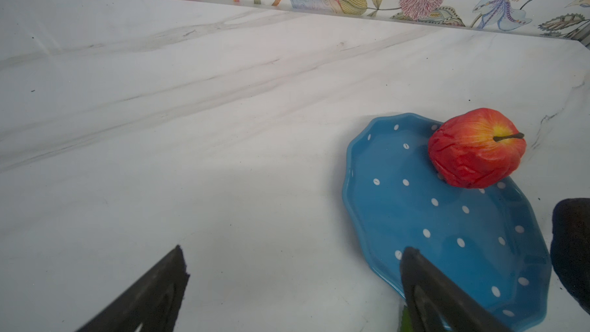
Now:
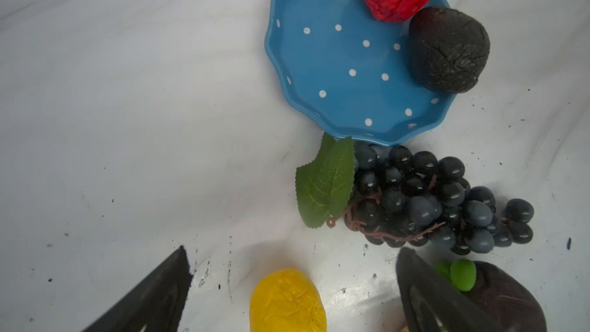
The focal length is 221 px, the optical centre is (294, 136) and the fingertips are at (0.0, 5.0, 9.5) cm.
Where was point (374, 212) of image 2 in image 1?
out of view
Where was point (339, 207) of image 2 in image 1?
out of view
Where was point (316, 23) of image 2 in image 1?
[385, 176]
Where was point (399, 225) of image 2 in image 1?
out of view
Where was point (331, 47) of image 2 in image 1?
[401, 201]
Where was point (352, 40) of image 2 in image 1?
[421, 197]
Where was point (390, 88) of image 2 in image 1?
[468, 257]
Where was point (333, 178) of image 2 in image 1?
out of view
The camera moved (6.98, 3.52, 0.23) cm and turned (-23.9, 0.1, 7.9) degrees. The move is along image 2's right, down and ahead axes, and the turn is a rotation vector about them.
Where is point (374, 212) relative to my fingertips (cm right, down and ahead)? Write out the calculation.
In image 1: out of view, so can't triangulate
Depth by eye ≈ 16.6 cm
Right of the camera ≈ 6.1 cm
Down from the camera ≈ 5.4 cm
Offset = (right, down, depth) - fingertips = (6.1, 5.4, 16.6) - (0.0, 5.0, 9.5) = (6.1, 0.4, 7.1) cm
Between the fingers? no
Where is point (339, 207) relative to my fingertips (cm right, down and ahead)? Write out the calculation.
In image 1: out of view, so can't triangulate
Depth by eye ≈ 14.8 cm
Right of the camera ≈ 3.1 cm
Down from the camera ≈ 4.5 cm
Offset = (right, down, depth) - fingertips = (3.1, 4.5, 14.8) - (0.0, 5.0, 9.5) = (3.1, -0.5, 5.3) cm
Between the fingers? no
